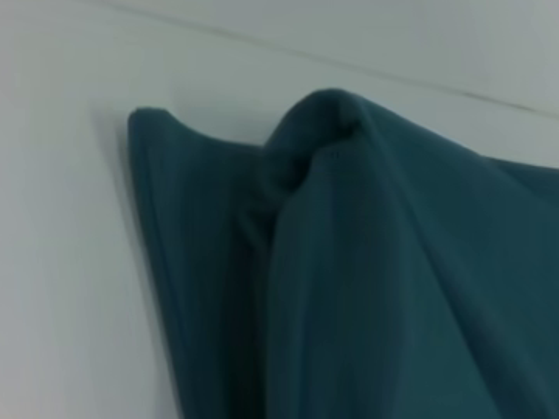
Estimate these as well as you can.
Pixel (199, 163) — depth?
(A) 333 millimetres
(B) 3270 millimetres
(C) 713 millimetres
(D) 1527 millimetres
(A) 333 millimetres
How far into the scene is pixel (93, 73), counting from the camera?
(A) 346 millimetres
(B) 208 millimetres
(A) 346 millimetres
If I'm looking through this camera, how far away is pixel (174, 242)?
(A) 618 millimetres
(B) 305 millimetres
(B) 305 millimetres
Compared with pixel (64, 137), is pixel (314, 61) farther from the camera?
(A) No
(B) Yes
(B) Yes
